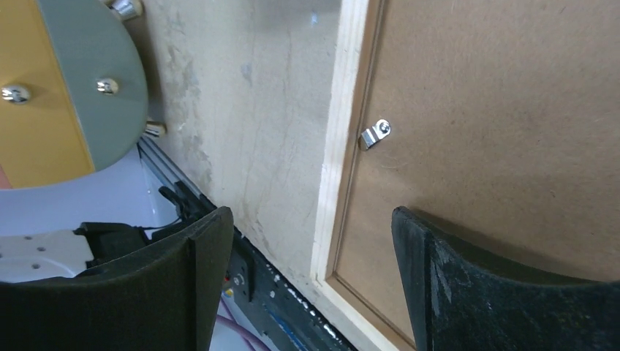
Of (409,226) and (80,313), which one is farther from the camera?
(409,226)

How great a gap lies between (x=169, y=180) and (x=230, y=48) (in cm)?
32.6

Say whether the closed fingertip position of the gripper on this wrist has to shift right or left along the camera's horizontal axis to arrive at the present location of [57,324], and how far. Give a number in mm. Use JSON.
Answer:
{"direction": "left", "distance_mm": 41}

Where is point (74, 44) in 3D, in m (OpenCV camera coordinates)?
(-0.248, -0.140, 0.323)

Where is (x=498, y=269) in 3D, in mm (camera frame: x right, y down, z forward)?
(44, 21, 75)

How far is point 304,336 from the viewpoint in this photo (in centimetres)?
30.5

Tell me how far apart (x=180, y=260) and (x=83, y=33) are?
35.4 centimetres

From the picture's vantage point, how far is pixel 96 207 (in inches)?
22.91

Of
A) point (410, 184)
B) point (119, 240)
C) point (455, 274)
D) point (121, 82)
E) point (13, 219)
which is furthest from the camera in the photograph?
point (13, 219)

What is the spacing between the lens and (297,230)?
259mm

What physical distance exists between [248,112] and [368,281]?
6.28 inches

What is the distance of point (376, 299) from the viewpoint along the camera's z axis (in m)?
0.19

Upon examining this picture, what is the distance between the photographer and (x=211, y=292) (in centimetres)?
11.8

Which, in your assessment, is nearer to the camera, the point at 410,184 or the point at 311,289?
the point at 410,184

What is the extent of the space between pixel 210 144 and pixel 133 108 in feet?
0.43

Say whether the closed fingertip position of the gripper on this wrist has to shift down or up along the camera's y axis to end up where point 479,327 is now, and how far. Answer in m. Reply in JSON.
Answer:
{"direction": "down", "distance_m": 0.018}

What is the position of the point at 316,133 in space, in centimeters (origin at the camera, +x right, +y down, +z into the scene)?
(0.1, -3.0, 20.1)

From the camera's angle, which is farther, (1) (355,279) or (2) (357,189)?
(1) (355,279)

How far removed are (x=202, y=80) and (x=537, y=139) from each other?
28.5 centimetres

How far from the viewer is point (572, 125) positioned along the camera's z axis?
0.319 feet

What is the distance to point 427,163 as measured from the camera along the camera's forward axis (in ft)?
0.46

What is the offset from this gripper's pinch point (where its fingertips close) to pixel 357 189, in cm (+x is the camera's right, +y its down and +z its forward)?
(2.5, -1.1, 2.6)

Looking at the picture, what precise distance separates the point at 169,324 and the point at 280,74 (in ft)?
0.55

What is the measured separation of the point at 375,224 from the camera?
17.4 cm

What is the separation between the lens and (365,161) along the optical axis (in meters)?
0.17

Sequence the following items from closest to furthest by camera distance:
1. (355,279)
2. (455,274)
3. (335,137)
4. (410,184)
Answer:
(455,274) < (410,184) < (335,137) < (355,279)

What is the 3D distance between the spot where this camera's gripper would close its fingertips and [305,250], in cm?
11.6
